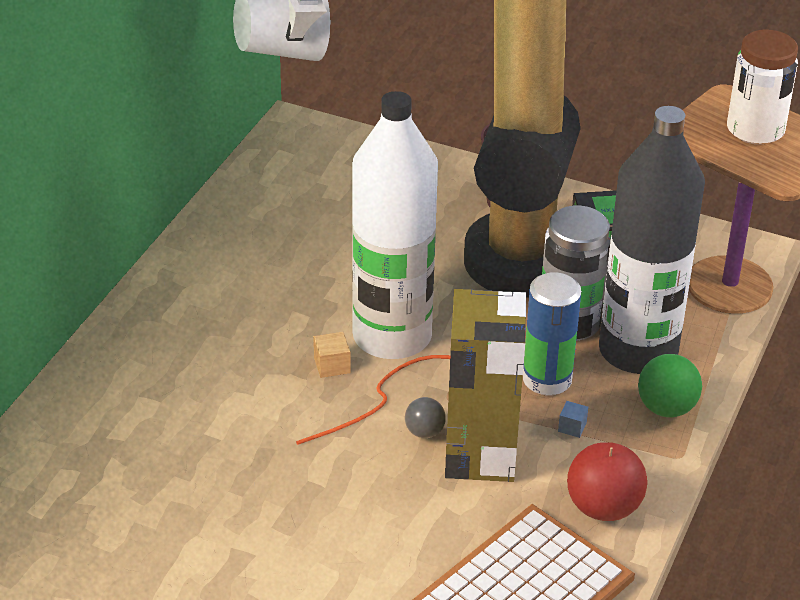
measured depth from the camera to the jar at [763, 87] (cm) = 191
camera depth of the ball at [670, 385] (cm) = 190
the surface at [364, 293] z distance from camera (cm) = 197
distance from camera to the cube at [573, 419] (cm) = 191
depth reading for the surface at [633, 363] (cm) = 199
